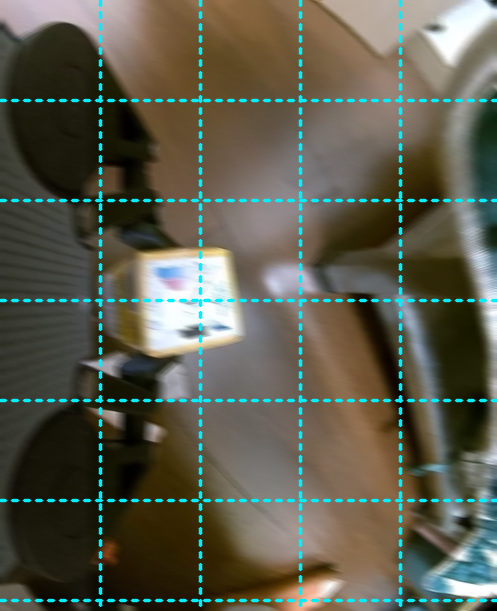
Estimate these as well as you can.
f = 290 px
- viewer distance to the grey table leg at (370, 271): 21.7 cm
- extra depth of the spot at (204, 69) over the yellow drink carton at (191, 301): 13.5 cm
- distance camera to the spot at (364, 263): 22.1 cm
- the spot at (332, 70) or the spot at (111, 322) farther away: the spot at (332, 70)
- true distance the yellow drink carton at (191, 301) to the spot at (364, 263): 16.4 cm
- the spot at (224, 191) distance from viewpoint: 26.6 cm
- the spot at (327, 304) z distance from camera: 30.5 cm
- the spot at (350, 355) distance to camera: 31.7 cm
